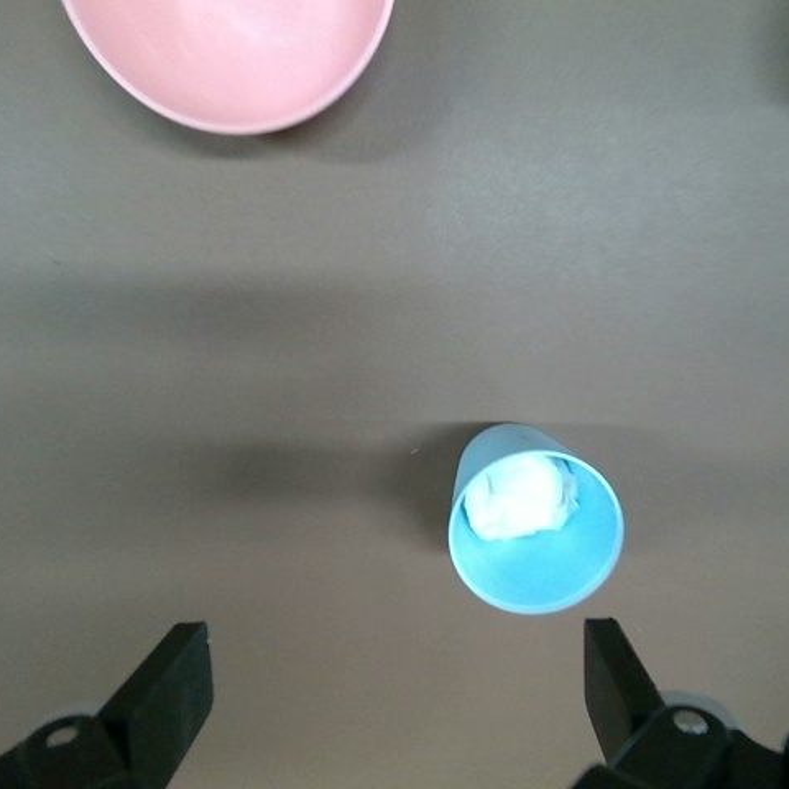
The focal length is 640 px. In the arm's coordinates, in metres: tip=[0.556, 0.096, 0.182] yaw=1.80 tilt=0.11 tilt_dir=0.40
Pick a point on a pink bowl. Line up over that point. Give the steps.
Pink bowl: at (227, 66)
Going straight down, the gripper lands at: (411, 432)
Offset right in the picture: about -0.079 m
Offset up in the picture: about 0.179 m
Picture right, in the arm's axes = (cos(yaw), sin(yaw)) = (cos(1.80), sin(1.80)) = (-0.227, 0.974)
Picture up, in the arm's axes = (-sin(yaw), cos(yaw)) = (-0.974, -0.227)
Move = offset right * picture right + offset up * picture up = -0.079 * (-0.227, 0.974) + 0.179 * (-0.974, -0.227) = (-0.156, -0.118) m
Goal = tip + move = (0.556, 0.096) + (-0.156, -0.118) = (0.400, -0.022) m
Length of the move = sqrt((-0.156)^2 + (-0.118)^2) = 0.196 m
Lined up already (within 0.02 m)? 0.196 >= 0.02, so no
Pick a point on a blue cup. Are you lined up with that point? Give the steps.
Blue cup: at (544, 571)
Going straight down, the gripper lands at: (411, 432)
Offset right in the picture: about 0.065 m
Offset up in the picture: about -0.056 m
Picture right, in the arm's axes = (cos(yaw), sin(yaw)) = (cos(1.80), sin(1.80)) = (-0.227, 0.974)
Picture up, in the arm's axes = (-sin(yaw), cos(yaw)) = (-0.974, -0.227)
Move = offset right * picture right + offset up * picture up = 0.065 * (-0.227, 0.974) + (-0.056) * (-0.974, -0.227) = (0.040, 0.076) m
Goal = tip + move = (0.556, 0.096) + (0.040, 0.076) = (0.596, 0.172) m
Length of the move = sqrt(0.040^2 + 0.076^2) = 0.086 m
Lined up (within 0.02 m)? 0.086 >= 0.02, so no
